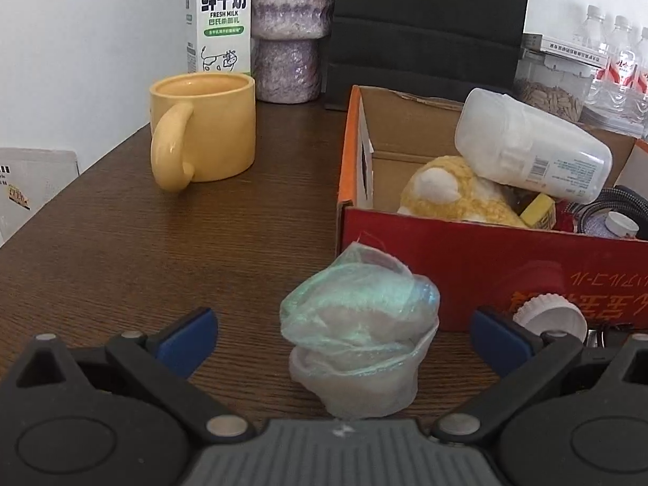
<question>Ignoring how they appear in the image, which is smaller: the translucent bag seen at (362, 321) or the yellow mug?
A: the translucent bag B: the yellow mug</question>
<answer>A</answer>
<question>If the yellow knitted toy were picked up and set down at the yellow mug, which way would it have moved across the image: left or right?
A: left B: right</question>
<answer>A</answer>
<question>Which is true of the translucent bag seen at (362, 321) compared with the yellow mug: it is farther from the camera, or it is closer to the camera?
A: closer B: farther</question>
<answer>A</answer>
<question>If the translucent bag seen at (362, 321) had to go to where the yellow knitted toy seen at (445, 189) is, what would the move be in the camera's left/right, up/down and forward/back directions?
A: 49 mm to the left, 50 mm up and 77 mm forward B: 49 mm to the right, 50 mm down and 77 mm forward C: 49 mm to the right, 50 mm up and 77 mm forward D: 49 mm to the left, 50 mm down and 77 mm forward</question>
<answer>C</answer>
